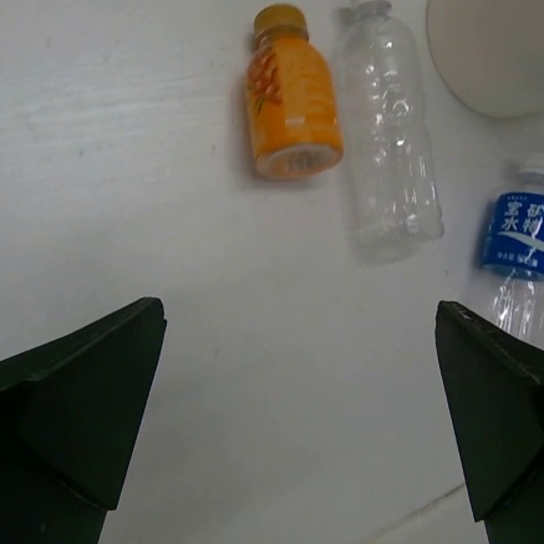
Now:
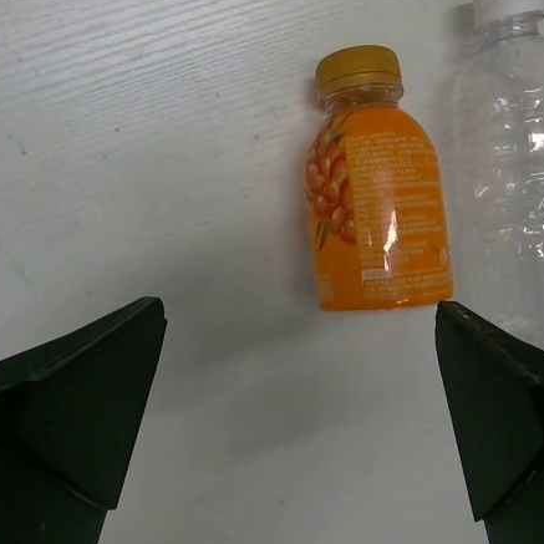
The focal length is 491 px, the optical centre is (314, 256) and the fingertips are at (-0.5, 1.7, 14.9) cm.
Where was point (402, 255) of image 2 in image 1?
[310, 112]
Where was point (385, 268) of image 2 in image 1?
[299, 118]
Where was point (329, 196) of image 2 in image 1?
[264, 78]
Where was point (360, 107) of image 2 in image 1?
[283, 37]
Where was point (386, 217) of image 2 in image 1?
[301, 90]
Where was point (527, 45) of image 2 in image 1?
[381, 18]
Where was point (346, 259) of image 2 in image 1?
[275, 115]
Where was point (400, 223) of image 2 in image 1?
[309, 93]
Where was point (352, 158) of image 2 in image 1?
[280, 57]
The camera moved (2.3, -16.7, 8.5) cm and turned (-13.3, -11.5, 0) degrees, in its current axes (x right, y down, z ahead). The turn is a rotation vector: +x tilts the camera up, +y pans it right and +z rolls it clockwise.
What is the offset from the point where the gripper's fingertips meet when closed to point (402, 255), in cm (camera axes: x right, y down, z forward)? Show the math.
Match in image 1: (310, 112)
Lens distortion: small
With the camera's turn undone = (310, 112) rotated by (13.3, 11.5, 0) degrees = (415, -28)
Shift in y = -28 - 255 = -283 px
Pixels from centre = -28 - 256 = -284 px
Depth = (focal length · move down - pixels from centre · move ahead) / shift = (491 · (-16.7) - (-284) · 8.5) / (-283) = (-8199.7 - (-2414)) / (-283) = -5785.7 / (-283) = 20.4 cm
Right of the camera = (x - centre x) · depth / focal length = (402 - 314) · 20.4 / 491 = 3.7 cm
Down from the camera = (y - centre y) · depth / focal length = (255 - 256) · 20.4 / 491 = 0.0 cm
Offset = (right, down, depth) - fingertips = (3.7, 0.0, 20.4) - (-0.5, 1.7, 14.9) = (4.2, -1.7, 5.5) cm
Between the fingers? no
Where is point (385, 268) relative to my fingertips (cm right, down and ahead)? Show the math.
Match in image 1: (299, 118)
Lens distortion: small
With the camera's turn undone = (299, 118) rotated by (13.3, 11.5, 0) degrees = (402, -20)
Shift in y = -20 - 268 = -288 px
Pixels from centre = -20 - 256 = -276 px
Depth = (focal length · move down - pixels from centre · move ahead) / shift = (491 · (-16.7) - (-276) · 8.5) / (-288) = (-8199.7 - (-2346)) / (-288) = -5853.7 / (-288) = 20.3 cm
Right of the camera = (x - centre x) · depth / focal length = (385 - 314) · 20.3 / 491 = 2.9 cm
Down from the camera = (y - centre y) · depth / focal length = (268 - 256) · 20.3 / 491 = 0.5 cm
Offset = (right, down, depth) - fingertips = (2.9, 0.5, 20.3) - (-0.5, 1.7, 14.9) = (3.4, -1.2, 5.4) cm
Between the fingers? no
